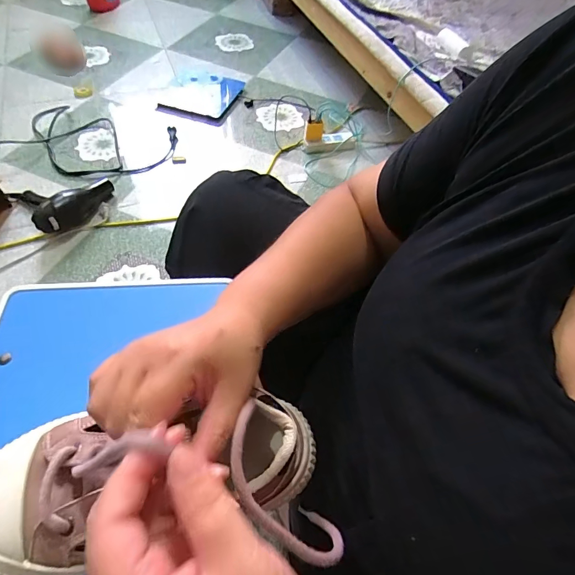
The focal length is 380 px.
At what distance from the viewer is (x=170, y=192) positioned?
114.4cm

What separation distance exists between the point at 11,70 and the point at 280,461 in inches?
74.66

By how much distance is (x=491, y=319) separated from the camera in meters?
0.20

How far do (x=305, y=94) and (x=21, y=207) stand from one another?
3.428 ft

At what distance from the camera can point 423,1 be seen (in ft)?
4.41

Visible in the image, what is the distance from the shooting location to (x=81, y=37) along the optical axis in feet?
5.69

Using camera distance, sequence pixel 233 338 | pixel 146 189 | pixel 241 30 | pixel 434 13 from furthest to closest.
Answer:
pixel 241 30, pixel 434 13, pixel 146 189, pixel 233 338

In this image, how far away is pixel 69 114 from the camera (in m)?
1.31

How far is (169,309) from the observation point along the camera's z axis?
405mm

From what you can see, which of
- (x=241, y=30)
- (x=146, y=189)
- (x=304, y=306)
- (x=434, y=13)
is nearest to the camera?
(x=304, y=306)

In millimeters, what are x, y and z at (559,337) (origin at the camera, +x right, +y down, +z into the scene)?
(133, 24, 186)

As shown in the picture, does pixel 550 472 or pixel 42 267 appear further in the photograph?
pixel 42 267

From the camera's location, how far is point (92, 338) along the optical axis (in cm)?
38.0

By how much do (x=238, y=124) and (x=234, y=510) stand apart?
1.38 metres

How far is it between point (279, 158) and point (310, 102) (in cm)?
37.8

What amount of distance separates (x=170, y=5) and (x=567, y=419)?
2.47 m

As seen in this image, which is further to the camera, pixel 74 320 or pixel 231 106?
pixel 231 106

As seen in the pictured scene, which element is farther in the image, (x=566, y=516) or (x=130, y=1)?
(x=130, y=1)

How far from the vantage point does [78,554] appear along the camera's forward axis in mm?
233

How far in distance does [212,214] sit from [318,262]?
0.562 feet

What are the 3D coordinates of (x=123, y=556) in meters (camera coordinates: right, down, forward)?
(-0.059, 0.097, 0.137)

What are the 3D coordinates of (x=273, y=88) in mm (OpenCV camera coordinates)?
(-52, -771, 1469)

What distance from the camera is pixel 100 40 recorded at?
65.07 inches
